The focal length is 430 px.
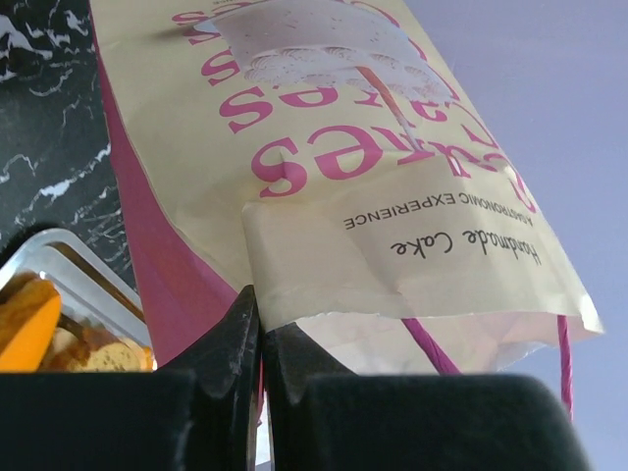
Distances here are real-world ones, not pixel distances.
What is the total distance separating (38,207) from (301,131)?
28.9cm

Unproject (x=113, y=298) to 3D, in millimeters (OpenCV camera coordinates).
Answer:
(-229, 72, 462)

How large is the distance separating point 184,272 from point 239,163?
0.048m

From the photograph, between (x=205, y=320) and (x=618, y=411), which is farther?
(x=618, y=411)

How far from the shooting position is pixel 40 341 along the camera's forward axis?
335mm

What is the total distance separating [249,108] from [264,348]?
0.365 feet

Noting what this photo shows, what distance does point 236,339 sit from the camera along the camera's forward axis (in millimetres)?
93

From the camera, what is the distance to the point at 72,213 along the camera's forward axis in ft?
1.220

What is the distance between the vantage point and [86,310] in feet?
1.406

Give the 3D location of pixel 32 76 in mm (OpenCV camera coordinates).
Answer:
(-211, -121, 297)

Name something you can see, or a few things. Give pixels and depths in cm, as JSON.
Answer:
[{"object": "paper bag", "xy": [350, 177], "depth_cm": 15.5}]

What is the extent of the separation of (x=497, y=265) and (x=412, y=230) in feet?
0.093

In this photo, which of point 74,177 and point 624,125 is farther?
point 624,125

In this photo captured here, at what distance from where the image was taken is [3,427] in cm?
2.8

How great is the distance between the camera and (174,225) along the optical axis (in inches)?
6.35

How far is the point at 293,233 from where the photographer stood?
140 millimetres

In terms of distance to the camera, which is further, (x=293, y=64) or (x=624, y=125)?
(x=624, y=125)

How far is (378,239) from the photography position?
14.3cm
